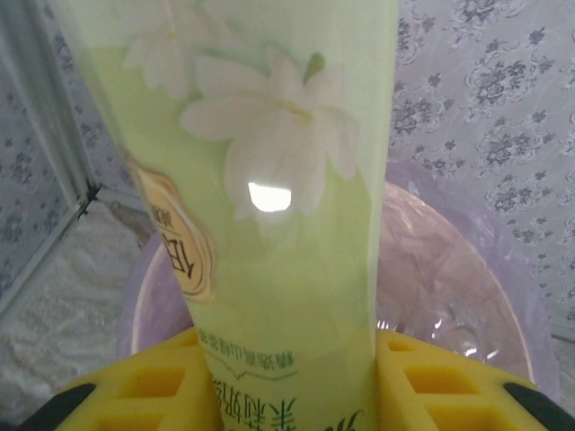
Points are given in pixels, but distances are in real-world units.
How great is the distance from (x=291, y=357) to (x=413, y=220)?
0.901ft

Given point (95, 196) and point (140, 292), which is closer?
point (140, 292)

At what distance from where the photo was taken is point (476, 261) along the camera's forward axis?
0.290 metres

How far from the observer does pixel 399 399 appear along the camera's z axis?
0.060 metres

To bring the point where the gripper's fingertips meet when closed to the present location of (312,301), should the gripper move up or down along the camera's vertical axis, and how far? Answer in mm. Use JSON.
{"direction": "up", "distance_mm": 20}

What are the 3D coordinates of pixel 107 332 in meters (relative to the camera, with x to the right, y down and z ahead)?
(-0.243, 0.153, 0.459)

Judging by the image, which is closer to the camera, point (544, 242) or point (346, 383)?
point (346, 383)

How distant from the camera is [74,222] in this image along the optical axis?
55.3cm

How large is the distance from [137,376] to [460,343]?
24.8 centimetres

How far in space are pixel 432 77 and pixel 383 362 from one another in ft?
1.131

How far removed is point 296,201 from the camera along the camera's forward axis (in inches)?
2.27

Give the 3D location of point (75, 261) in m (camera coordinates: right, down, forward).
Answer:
(-0.312, 0.066, 0.503)

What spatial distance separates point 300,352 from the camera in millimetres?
62

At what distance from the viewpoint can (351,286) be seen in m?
0.066

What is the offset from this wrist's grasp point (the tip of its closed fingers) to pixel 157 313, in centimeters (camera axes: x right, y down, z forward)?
(-8.6, 2.6, 12.7)

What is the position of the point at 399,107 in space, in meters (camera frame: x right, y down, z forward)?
(0.116, -0.118, 0.380)

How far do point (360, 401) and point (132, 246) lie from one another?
0.532 m

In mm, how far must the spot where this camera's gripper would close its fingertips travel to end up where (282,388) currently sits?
31

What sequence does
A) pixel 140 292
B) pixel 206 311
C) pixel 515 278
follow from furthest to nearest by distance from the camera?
pixel 515 278, pixel 140 292, pixel 206 311

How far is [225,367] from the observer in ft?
0.206

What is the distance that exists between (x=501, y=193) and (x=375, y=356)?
1.473ft

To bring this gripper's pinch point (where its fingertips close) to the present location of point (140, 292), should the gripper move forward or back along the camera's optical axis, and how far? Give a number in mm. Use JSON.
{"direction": "forward", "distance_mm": 111}

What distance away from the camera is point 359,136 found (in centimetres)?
6.1

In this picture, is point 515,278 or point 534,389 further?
point 515,278

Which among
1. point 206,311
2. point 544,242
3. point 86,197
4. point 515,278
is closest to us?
point 206,311

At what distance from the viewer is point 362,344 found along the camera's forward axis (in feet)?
0.226

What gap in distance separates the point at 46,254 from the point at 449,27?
0.582 meters
